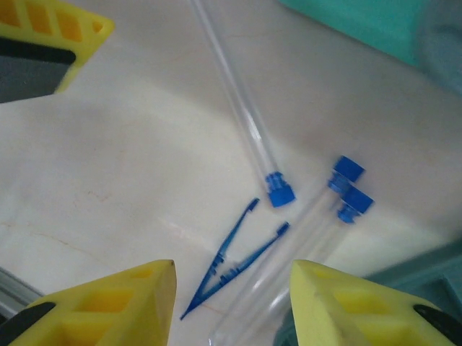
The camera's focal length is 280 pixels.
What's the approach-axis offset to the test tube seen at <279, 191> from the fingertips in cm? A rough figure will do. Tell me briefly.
About 9 cm, forward only.
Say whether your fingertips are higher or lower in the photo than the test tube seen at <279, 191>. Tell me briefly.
In the photo, the fingertips appear lower than the test tube seen at <279, 191>.
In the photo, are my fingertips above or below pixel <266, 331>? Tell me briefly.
The fingertips appear above pixel <266, 331> in the photo.
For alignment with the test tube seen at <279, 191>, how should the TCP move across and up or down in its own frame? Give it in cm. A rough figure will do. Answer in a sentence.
The gripper should go 3 cm right and 2 cm down.
